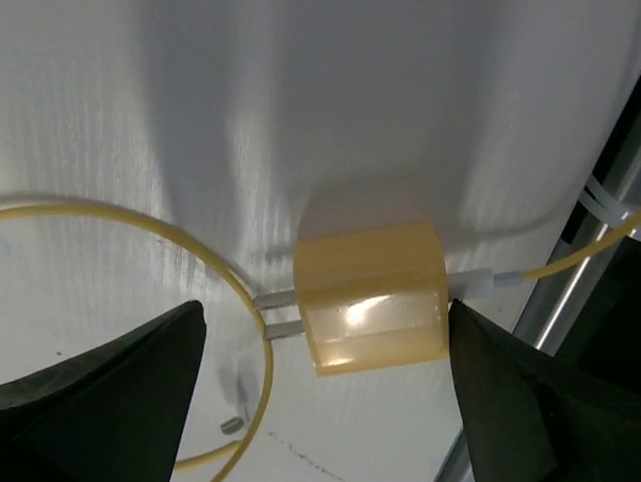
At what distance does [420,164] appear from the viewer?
0.140 metres

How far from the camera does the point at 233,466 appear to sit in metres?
0.212

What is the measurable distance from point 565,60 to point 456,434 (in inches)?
6.29

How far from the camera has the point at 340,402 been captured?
0.196 m

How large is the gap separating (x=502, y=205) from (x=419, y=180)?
0.029m

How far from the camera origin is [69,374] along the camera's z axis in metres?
0.091

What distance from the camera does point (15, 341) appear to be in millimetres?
172

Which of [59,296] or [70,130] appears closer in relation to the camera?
[70,130]

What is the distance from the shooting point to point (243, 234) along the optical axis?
15.1cm

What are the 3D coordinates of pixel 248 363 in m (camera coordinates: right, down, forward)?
(-0.027, 0.046, 0.181)

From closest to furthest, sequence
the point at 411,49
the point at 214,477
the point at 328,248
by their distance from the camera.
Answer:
the point at 411,49, the point at 328,248, the point at 214,477

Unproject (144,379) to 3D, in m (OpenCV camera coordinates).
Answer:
(-0.039, 0.030, 0.106)

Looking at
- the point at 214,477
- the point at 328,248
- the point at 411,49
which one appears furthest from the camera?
the point at 214,477

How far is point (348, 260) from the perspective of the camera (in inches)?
5.52

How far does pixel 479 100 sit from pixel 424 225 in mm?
39

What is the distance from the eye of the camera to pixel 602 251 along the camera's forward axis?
0.157 m

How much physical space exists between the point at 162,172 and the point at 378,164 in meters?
0.062

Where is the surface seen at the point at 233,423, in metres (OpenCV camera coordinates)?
(-0.036, 0.076, 0.199)

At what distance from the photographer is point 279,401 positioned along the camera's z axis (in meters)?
0.194

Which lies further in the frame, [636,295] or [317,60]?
[636,295]

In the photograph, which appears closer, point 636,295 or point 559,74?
point 559,74

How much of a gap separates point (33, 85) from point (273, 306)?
9.2cm

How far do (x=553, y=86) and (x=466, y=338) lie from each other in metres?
0.073
